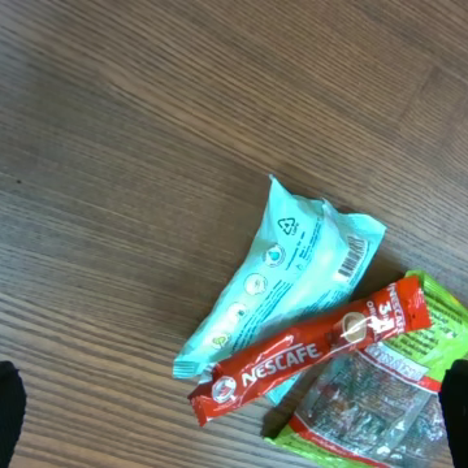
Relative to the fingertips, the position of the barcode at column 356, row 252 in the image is higher.
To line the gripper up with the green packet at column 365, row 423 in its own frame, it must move 0.171 m down.
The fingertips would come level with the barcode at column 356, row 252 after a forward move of 0.141 m.
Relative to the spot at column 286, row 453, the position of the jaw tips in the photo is higher.
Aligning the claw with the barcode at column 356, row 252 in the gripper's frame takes 0.070 m right and 0.043 m down.
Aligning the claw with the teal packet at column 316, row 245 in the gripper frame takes 0.045 m right and 0.032 m down.
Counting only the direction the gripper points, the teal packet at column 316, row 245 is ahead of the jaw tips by 0.130 m.
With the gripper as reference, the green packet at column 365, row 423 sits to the right.
